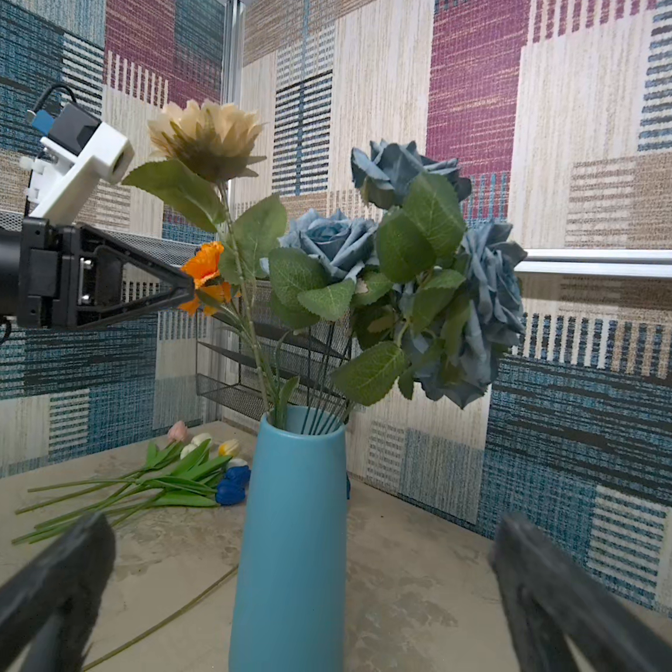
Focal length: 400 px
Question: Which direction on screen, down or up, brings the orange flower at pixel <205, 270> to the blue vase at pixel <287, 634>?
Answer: down

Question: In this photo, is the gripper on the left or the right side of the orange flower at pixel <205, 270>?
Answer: right

